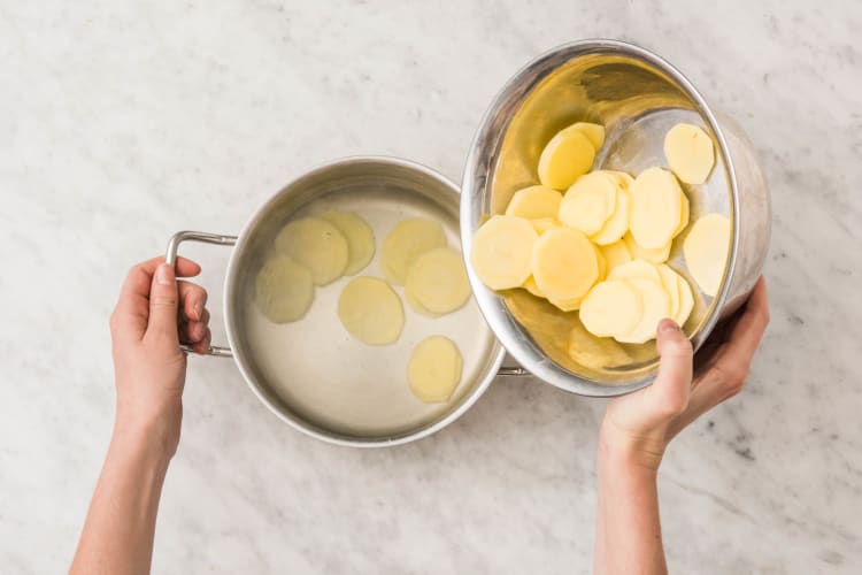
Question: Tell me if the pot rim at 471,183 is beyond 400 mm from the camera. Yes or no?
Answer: yes

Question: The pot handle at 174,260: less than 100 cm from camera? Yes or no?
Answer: yes

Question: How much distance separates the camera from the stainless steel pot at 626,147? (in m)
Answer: The depth is 0.834 m.

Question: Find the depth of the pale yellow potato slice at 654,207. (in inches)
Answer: 30.8 in or so.

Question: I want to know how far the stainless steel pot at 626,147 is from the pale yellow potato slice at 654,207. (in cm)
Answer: Just about 6.9 cm.

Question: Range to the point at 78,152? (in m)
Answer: Close to 0.958 m.

